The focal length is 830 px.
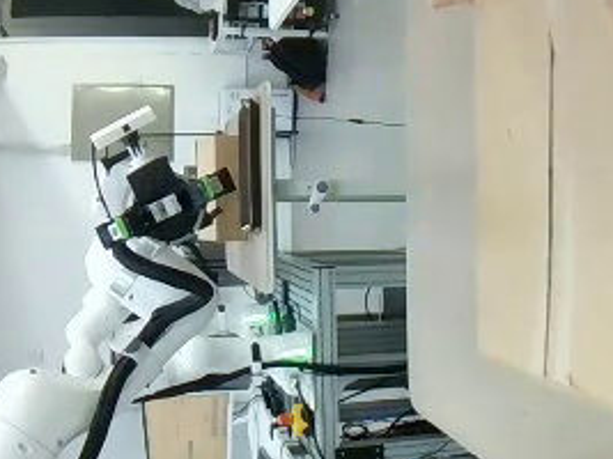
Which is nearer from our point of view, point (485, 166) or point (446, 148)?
point (485, 166)

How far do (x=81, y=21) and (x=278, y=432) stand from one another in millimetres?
4251

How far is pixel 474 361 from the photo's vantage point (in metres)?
0.897

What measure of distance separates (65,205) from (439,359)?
5229 millimetres

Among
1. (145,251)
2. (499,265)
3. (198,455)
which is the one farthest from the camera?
(198,455)

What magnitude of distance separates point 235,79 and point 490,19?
555.4cm

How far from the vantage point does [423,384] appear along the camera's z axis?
1056 mm

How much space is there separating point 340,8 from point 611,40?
176.22 inches

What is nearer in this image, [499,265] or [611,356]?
[611,356]

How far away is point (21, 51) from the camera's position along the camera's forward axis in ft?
19.022

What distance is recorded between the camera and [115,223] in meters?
0.888

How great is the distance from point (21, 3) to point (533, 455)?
5905 millimetres

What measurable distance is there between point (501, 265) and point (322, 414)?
5.878 feet

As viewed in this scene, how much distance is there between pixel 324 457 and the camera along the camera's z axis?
236.2cm

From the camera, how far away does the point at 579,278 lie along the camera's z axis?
478 millimetres

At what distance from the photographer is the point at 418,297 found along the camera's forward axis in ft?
3.489

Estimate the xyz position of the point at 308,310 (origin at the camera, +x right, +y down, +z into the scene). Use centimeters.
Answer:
(0.5, 23.6, 240.9)

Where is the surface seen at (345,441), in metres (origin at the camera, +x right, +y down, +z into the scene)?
(0.111, 0.649, 2.487)

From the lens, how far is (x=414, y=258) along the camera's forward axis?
1087mm

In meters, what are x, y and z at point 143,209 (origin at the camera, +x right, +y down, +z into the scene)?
(-0.176, -0.022, 0.885)

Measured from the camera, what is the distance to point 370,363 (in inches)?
91.58

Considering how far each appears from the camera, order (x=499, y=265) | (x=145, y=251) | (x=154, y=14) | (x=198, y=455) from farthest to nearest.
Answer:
(x=154, y=14) → (x=198, y=455) → (x=145, y=251) → (x=499, y=265)
